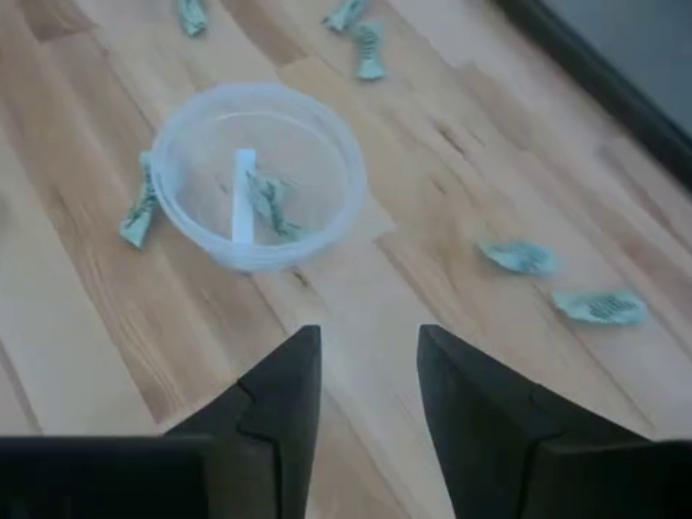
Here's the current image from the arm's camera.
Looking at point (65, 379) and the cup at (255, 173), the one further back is the cup at (255, 173).
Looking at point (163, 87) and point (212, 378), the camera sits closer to point (212, 378).
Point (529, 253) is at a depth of 29.9 centimeters.
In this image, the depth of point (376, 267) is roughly 28.1 centimeters.
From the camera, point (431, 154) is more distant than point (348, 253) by 4.8 centimeters.
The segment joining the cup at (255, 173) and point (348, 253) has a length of 7.4 centimeters.
